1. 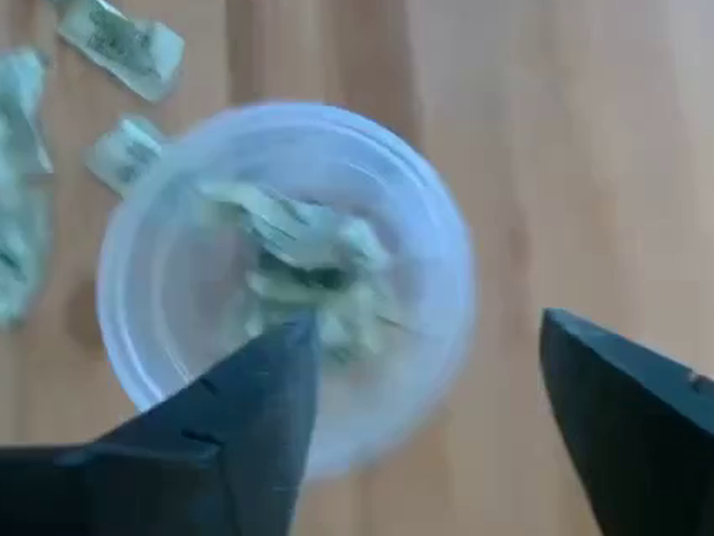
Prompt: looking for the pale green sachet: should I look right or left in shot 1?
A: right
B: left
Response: B

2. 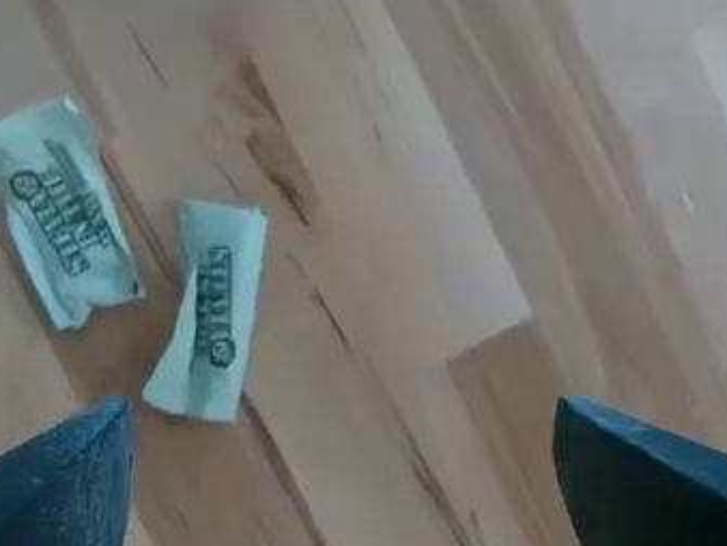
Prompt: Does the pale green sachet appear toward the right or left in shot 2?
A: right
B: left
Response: B

